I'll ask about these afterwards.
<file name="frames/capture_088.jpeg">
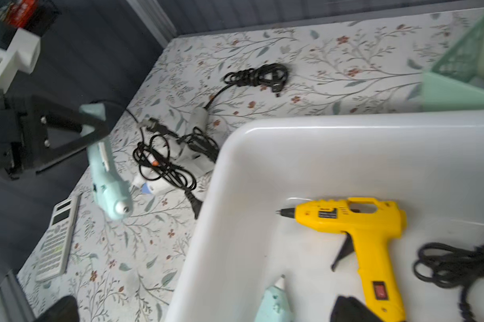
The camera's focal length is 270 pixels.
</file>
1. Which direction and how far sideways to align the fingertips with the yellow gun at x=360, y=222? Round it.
It's 6 inches to the right.
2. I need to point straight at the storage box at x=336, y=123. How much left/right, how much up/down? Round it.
About 4 inches to the right and 0 inches up.
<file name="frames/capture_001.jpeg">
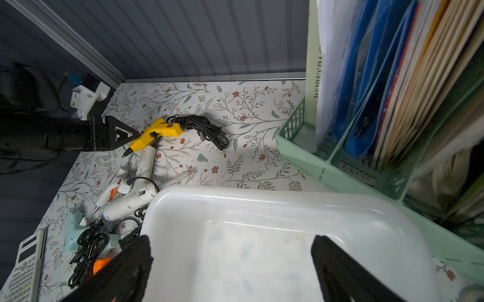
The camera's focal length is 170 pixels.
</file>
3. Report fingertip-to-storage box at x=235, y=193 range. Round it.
Looks like 5 inches.
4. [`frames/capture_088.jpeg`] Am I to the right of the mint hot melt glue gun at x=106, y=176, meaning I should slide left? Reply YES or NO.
YES
